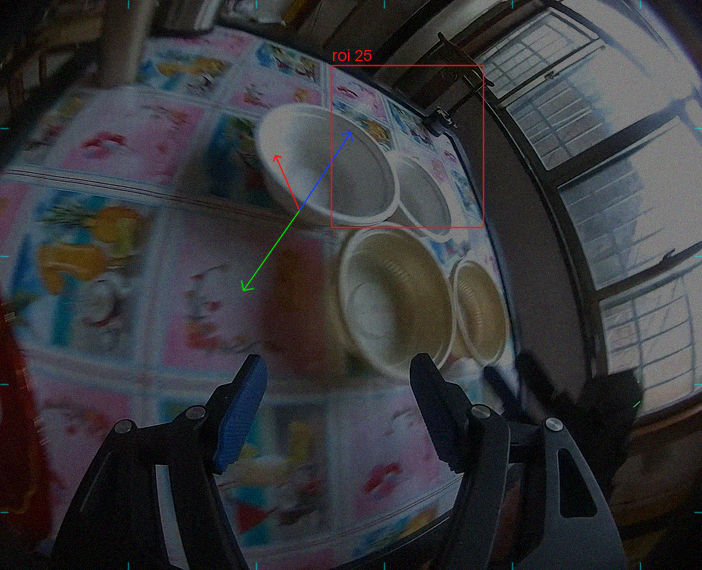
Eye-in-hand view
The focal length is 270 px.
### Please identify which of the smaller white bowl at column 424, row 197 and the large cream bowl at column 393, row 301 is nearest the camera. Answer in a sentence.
In the depth comparison of the smaller white bowl at column 424, row 197 and the large cream bowl at column 393, row 301, the closer one is the large cream bowl.

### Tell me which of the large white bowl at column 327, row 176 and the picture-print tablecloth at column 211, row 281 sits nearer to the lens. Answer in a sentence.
Depth-wise, of the large white bowl at column 327, row 176 and the picture-print tablecloth at column 211, row 281, the nearer is the picture-print tablecloth.

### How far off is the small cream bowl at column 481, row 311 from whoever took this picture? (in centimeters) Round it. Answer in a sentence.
The camera depth at the small cream bowl at column 481, row 311 is 36 cm.

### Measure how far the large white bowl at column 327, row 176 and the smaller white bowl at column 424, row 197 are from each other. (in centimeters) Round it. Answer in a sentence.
The distance separating the large white bowl at column 327, row 176 and the smaller white bowl at column 424, row 197 is roughly 15 cm.

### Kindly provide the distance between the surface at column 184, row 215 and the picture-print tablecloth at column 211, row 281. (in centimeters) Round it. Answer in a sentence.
The surface at column 184, row 215 and the picture-print tablecloth at column 211, row 281 sit about 6 cm from each other.

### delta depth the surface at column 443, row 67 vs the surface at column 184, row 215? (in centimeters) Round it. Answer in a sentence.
The difference in camera distance, the surface at column 443, row 67 minus the surface at column 184, row 215, is 93 cm.

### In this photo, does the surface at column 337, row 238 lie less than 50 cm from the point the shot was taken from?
Yes

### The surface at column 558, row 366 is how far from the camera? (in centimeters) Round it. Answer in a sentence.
By my estimate, the surface at column 558, row 366 is 85 cm from the camera.

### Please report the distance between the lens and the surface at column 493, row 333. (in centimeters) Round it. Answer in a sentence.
From the viewpoint of this photo, the surface at column 493, row 333 is 34 cm away.

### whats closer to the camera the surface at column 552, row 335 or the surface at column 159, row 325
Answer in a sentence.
Comparing how far the surface at column 552, row 335 and the surface at column 159, row 325 are from the camera, the nearer is the surface at column 159, row 325.

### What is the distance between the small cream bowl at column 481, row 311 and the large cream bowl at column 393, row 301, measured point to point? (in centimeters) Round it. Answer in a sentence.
The small cream bowl at column 481, row 311 and the large cream bowl at column 393, row 301 are 17 cm apart.

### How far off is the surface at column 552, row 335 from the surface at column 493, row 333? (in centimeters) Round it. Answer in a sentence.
Going straight from the surface at column 493, row 333 to the surface at column 552, row 335 covers 93 cm.

